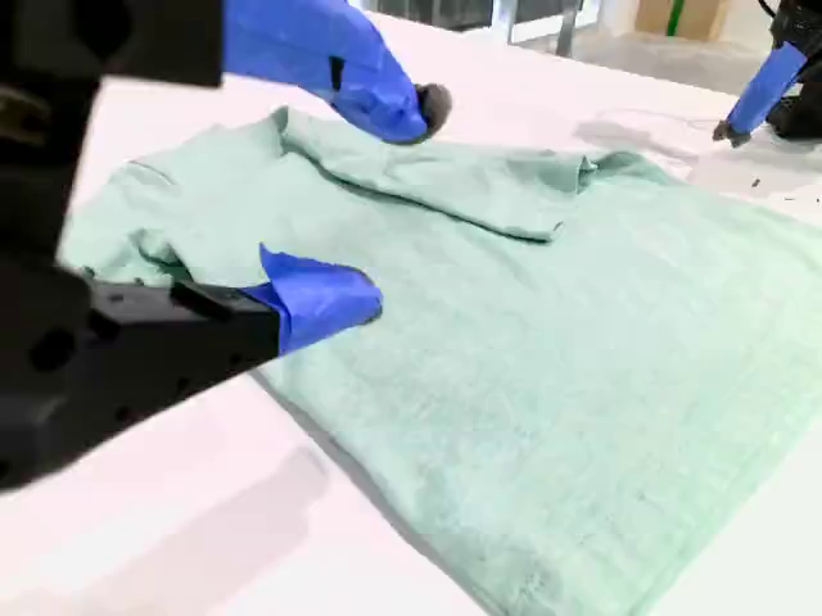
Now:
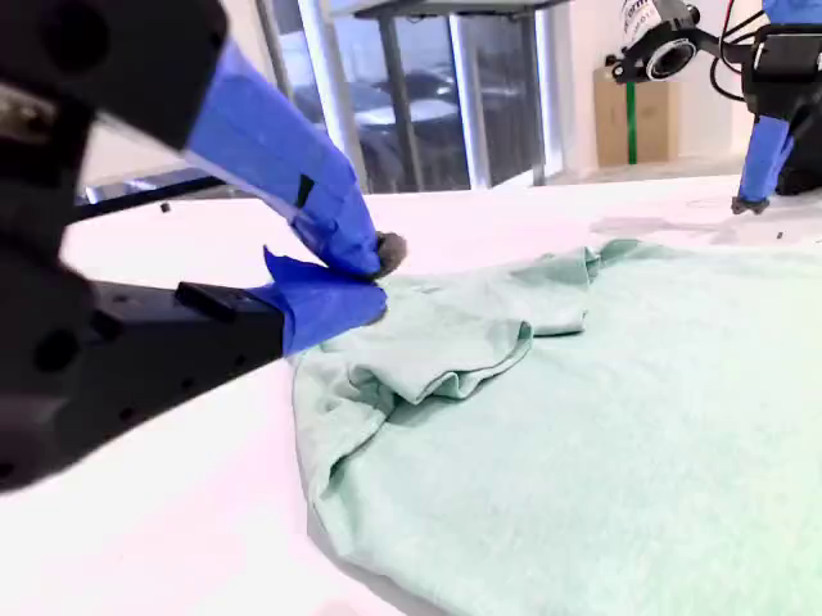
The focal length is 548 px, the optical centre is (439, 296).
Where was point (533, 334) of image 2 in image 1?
[506, 233]
